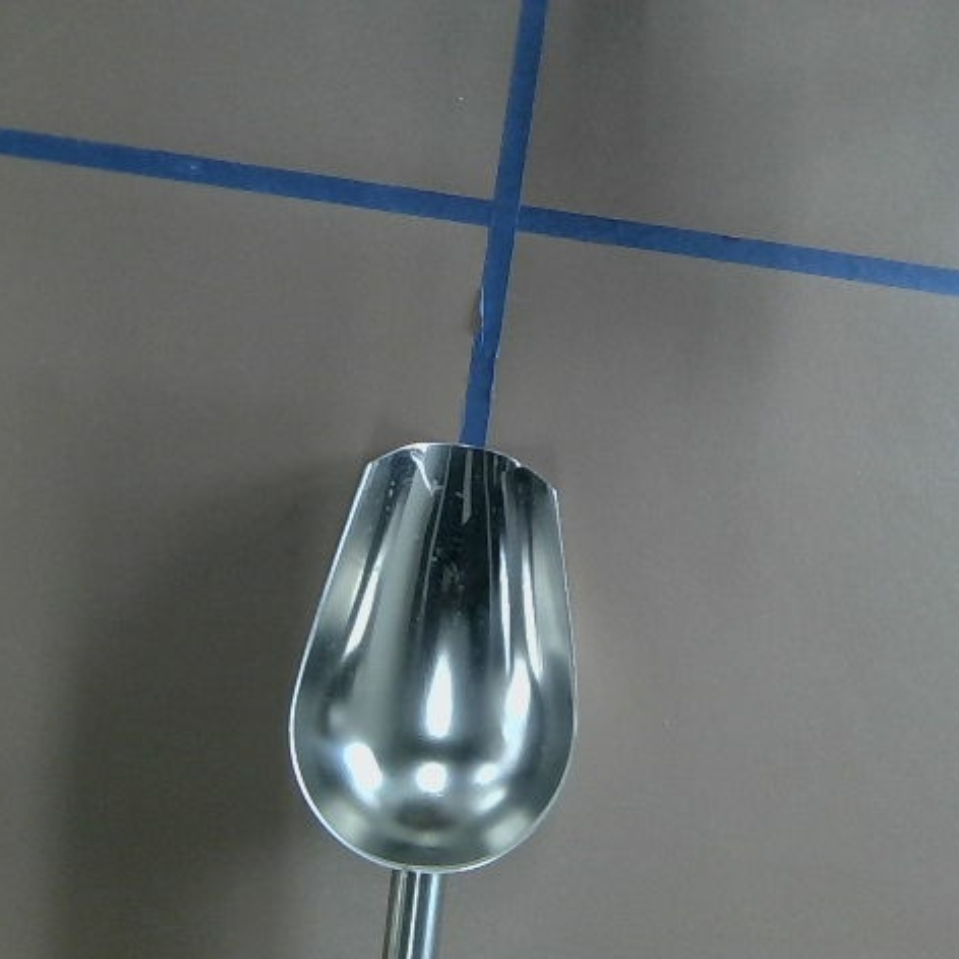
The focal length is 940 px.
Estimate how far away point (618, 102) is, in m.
0.361
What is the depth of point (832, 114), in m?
0.366
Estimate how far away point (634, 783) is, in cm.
36.3
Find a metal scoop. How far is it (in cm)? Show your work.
Location: (433, 701)
Edge pixels: (291, 709), (573, 709)
Apparent size = 573 - 291 = 282 px
Real size: about 9.8 cm
Distance from the camera = focal length * real size / apparent size = 940 * 9.8 / 282 = 32.7 cm
